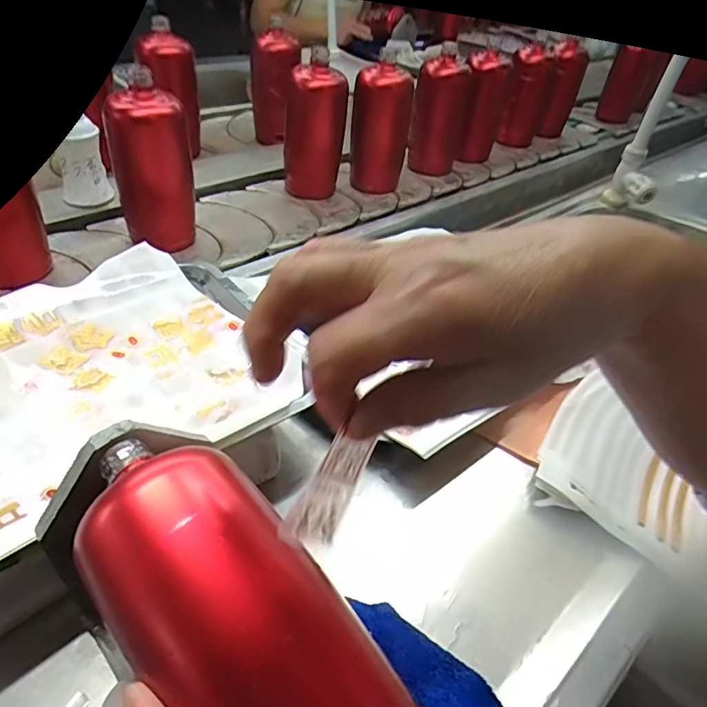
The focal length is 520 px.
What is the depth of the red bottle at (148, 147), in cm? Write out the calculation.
Edges: (136, 64), (172, 253)
True size ≈ 21.9 cm
Size in pixels = √((172 − 136)² + (253 − 64)²) = 192 px
Depth = focal length × true size / size in pixels = 520 × 21.9 / 192 = 59.3 cm
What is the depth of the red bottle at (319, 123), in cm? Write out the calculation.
Edges: (321, 46), (309, 199)
True size ≈ 22.2 cm
Size in pixels = √((321 − 309)² + (199 − 46)²) = 153 px
Depth = focal length × true size / size in pixels = 520 × 22.2 / 153 = 75.5 cm
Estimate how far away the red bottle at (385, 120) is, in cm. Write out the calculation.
Edges: (386, 61), (374, 194)
True size ≈ 19.9 cm
Size in pixels = √((386 − 374)² + (194 − 61)²) = 134 px
Depth = focal length × true size / size in pixels = 520 × 19.9 / 134 = 77.2 cm
